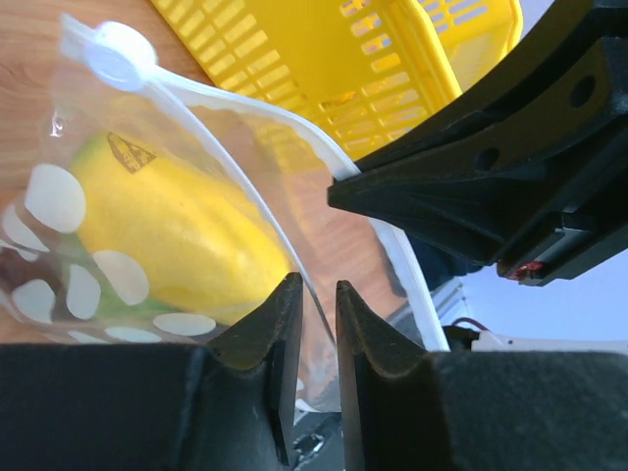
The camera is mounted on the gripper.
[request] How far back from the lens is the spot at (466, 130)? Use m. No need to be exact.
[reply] 0.14
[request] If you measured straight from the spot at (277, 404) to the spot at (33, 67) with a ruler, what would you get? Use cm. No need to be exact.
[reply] 35
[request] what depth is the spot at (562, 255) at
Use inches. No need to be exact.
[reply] 6
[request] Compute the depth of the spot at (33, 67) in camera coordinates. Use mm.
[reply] 293
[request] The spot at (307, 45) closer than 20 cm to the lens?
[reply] no
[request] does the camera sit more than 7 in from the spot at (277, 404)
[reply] no
